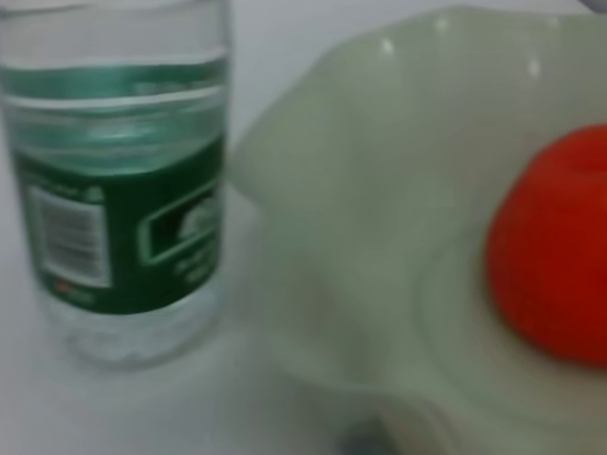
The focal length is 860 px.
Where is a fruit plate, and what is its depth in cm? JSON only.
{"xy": [377, 170], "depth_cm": 31.1}
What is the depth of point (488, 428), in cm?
26.2
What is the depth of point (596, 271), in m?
0.252
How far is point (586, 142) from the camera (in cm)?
28.1
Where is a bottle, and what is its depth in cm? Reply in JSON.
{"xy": [107, 23], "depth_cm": 19.0}
